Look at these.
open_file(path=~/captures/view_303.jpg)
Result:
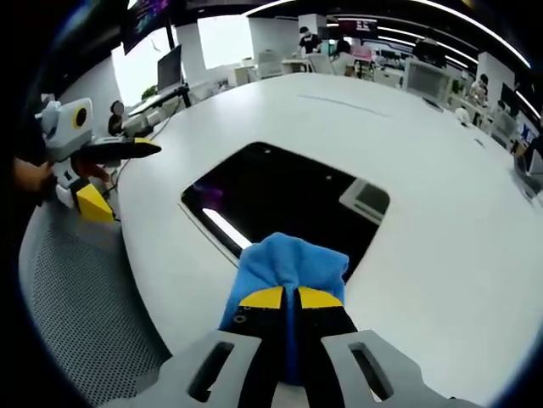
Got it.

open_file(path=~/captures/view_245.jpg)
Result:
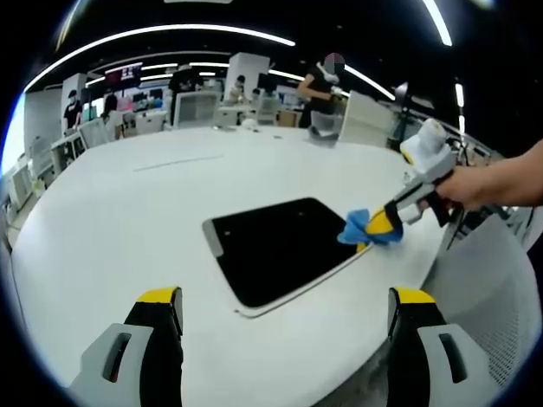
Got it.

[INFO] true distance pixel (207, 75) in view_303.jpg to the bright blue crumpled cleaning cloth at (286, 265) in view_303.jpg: 5.29 metres
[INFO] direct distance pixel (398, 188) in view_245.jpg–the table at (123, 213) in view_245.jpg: 0.78 metres
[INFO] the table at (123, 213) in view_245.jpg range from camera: 0.26 metres
